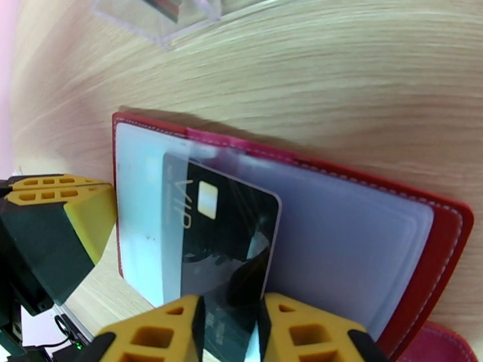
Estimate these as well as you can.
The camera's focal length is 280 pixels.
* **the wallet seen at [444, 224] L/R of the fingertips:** Right
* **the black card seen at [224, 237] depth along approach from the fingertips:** 1.1 cm
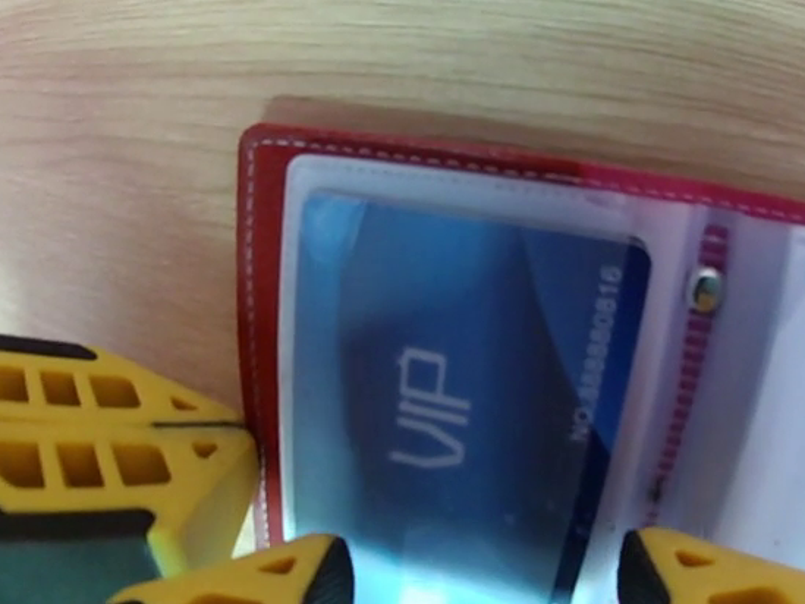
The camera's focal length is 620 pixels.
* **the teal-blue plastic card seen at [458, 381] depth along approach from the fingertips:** 1.6 cm
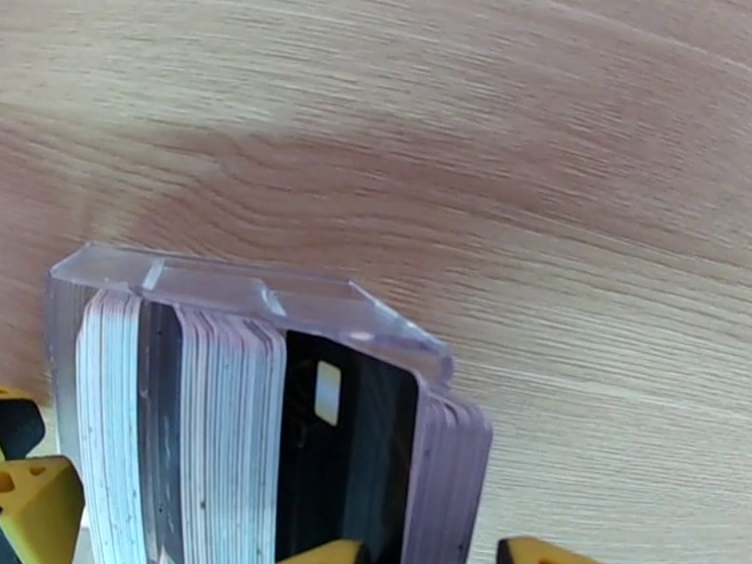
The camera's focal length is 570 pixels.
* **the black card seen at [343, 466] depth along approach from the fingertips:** 1.6 cm
